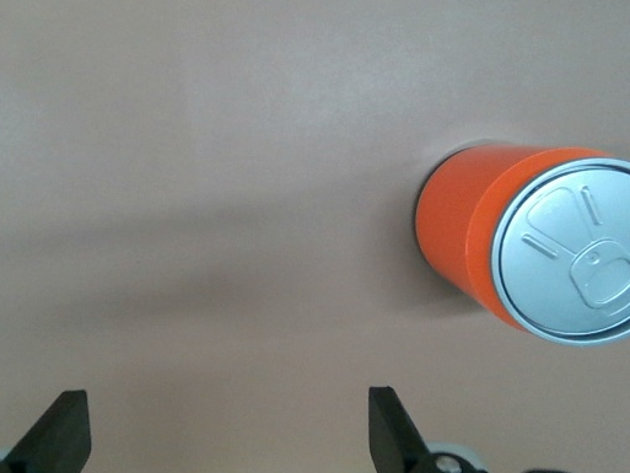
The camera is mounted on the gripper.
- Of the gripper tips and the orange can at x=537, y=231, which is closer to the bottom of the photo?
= the gripper tips
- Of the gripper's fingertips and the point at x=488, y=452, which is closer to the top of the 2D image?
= the gripper's fingertips
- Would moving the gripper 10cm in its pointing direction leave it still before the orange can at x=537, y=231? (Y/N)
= Y
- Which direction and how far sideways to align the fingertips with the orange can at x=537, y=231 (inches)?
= right: 9.8
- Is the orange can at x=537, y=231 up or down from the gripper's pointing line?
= up
